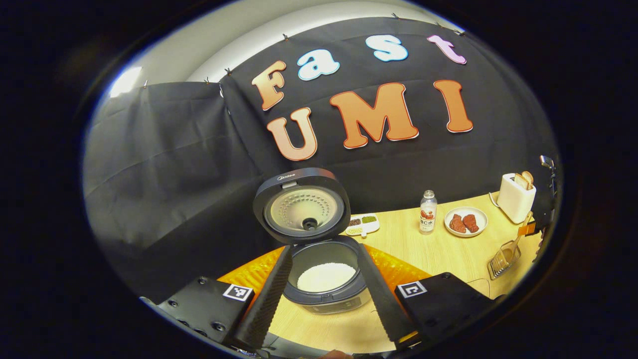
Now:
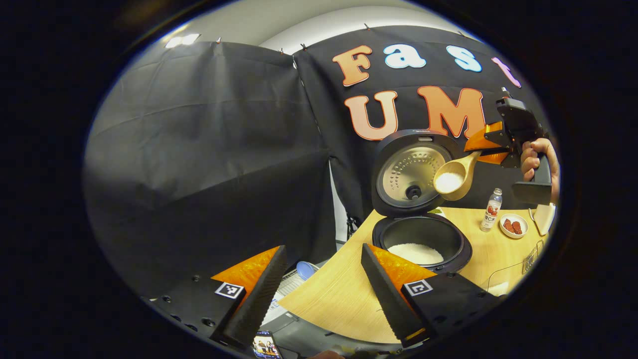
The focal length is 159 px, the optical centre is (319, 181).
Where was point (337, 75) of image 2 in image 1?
[256, 99]
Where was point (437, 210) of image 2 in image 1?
[374, 219]
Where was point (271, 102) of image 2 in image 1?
[198, 144]
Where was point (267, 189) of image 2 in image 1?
[211, 226]
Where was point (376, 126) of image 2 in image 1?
[298, 147]
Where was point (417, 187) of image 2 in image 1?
[311, 219]
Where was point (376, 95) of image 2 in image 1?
[292, 115]
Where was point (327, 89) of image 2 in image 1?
[252, 113]
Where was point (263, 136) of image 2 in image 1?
[195, 180]
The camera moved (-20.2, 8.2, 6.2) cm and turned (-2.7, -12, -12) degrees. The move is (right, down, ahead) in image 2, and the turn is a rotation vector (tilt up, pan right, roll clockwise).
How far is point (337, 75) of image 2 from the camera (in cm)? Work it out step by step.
Match in image 1: (256, 99)
Lens distortion: too large to triangulate
Estimated depth: about 80.4 cm
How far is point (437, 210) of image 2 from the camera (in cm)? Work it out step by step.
Match in image 1: (374, 219)
Lens distortion: too large to triangulate
Estimated depth: about 59.2 cm
